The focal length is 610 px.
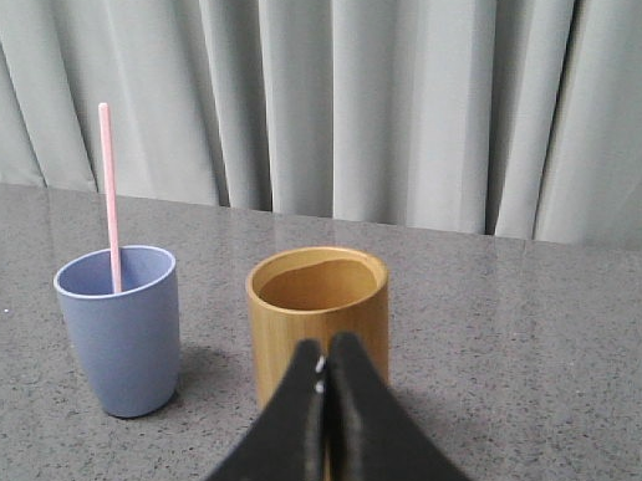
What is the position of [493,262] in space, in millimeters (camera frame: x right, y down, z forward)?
(179, 23, 638)

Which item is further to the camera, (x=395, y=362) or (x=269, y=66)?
(x=269, y=66)

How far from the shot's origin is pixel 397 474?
7.1 cm

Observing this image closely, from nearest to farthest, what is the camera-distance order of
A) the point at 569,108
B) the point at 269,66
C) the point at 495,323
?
the point at 495,323 → the point at 569,108 → the point at 269,66

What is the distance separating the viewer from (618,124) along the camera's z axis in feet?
2.047

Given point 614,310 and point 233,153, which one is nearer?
point 614,310

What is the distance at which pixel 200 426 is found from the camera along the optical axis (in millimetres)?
427

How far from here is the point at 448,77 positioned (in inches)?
25.85

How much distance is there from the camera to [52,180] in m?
0.912

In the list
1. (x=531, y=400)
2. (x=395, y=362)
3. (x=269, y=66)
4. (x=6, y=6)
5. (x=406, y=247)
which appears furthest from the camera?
(x=6, y=6)

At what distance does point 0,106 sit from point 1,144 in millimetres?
63

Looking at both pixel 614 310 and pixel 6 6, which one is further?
pixel 6 6

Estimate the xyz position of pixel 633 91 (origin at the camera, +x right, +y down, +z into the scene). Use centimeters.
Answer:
(31.3, -14.9, 61.1)

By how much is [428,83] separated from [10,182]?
0.661m

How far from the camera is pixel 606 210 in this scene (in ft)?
2.180

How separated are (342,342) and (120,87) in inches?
31.05

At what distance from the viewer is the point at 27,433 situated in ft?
1.412

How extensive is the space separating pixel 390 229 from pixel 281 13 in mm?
283

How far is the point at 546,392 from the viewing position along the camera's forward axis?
0.449 meters

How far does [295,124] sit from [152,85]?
19.2 cm

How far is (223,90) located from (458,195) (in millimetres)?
317

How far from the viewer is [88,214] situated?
812 mm

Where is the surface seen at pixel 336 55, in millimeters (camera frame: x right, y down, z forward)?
(18, -212, 692)
